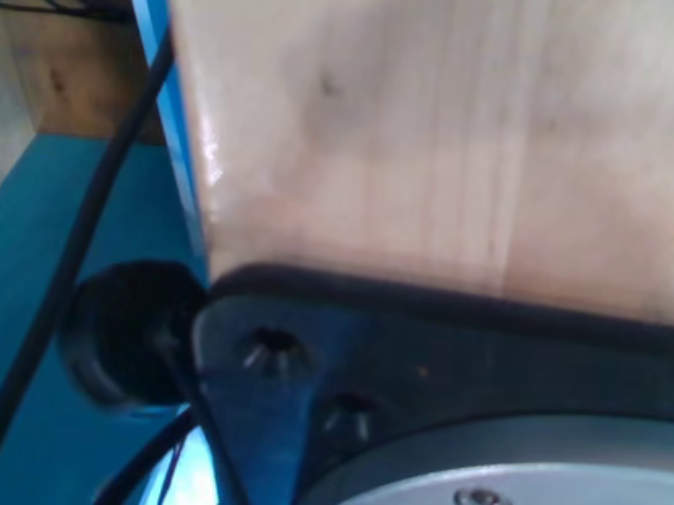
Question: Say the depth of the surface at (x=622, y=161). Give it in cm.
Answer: 10.8

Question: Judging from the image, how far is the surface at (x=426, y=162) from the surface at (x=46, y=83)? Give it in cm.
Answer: 111.9

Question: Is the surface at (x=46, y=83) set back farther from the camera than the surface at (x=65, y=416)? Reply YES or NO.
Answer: YES

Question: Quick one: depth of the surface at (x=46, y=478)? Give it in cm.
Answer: 87.0

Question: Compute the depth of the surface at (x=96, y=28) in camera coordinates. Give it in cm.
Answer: 108.7

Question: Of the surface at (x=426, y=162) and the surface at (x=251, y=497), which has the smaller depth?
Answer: surface at (x=426, y=162)

